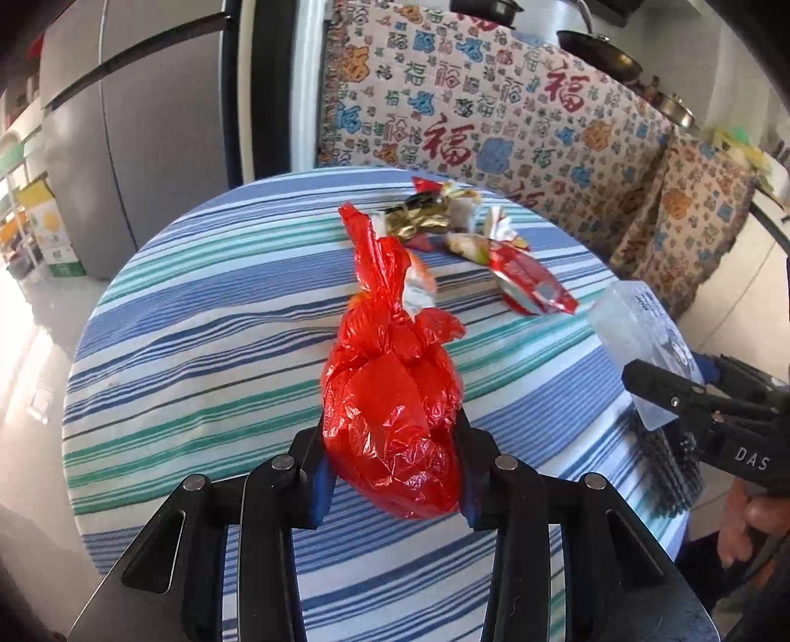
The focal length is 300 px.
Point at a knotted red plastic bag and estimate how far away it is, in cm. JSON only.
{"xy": [390, 384], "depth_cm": 10.0}
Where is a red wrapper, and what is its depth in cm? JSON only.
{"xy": [531, 288], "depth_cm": 21.3}
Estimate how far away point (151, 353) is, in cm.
16.8
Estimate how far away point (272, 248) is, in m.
0.26
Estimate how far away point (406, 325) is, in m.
0.12
